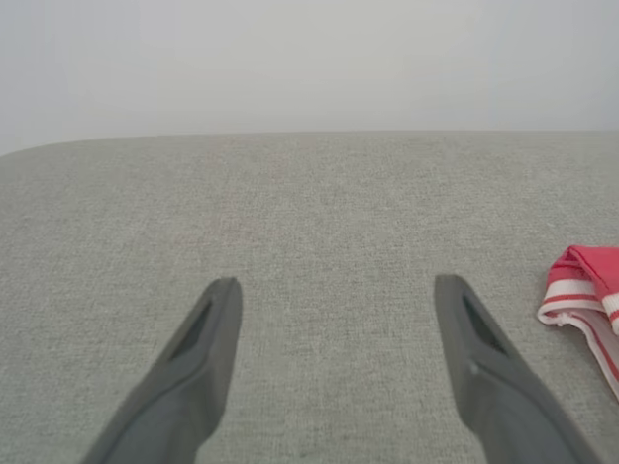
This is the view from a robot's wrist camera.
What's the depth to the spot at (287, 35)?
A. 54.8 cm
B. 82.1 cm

A

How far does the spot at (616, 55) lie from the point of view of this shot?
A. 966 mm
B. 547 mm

B

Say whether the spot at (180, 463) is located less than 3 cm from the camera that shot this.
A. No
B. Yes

A

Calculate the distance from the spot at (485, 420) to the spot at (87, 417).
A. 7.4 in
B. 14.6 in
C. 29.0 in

A

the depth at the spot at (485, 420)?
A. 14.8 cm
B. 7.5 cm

B

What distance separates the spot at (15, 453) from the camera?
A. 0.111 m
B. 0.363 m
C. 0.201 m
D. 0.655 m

C

